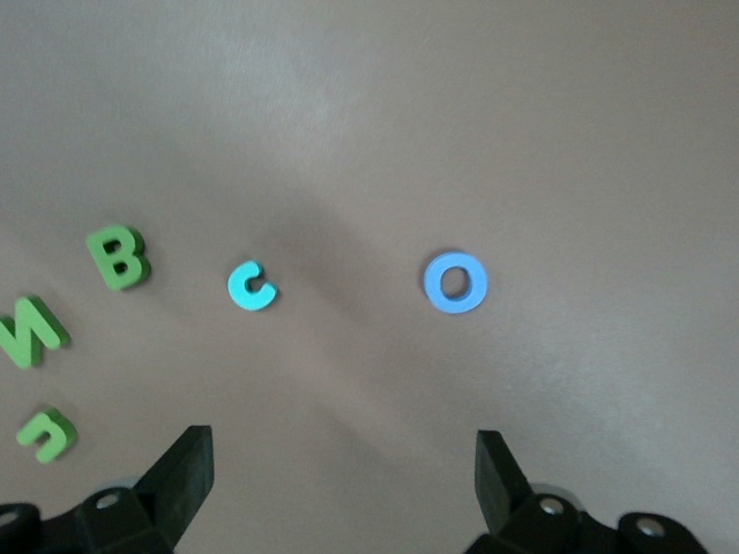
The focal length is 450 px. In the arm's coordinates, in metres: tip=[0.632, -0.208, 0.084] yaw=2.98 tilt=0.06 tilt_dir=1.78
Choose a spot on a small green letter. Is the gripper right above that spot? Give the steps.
Small green letter: at (117, 247)
Spot straight below the gripper: (351, 370)
Offset right in the picture ~ -0.124 m
Offset up in the picture ~ 0.071 m
Picture right, in the arm's axes = (cos(yaw), sin(yaw)) = (cos(2.98), sin(2.98)) = (-0.987, 0.161)
Picture up, in the arm's axes = (-sin(yaw), cos(yaw)) = (-0.161, -0.987)
Move = offset right * picture right + offset up * picture up = -0.124 * (-0.987, 0.161) + 0.071 * (-0.161, -0.987) = (0.111, -0.090) m
Goal = tip + move = (0.632, -0.208) + (0.111, -0.090) = (0.743, -0.298) m
Distance to move = sqrt(0.111**2 + (-0.090)**2) = 0.143 m
Lined up (within 0.02 m)? 0.143 >= 0.02, so no
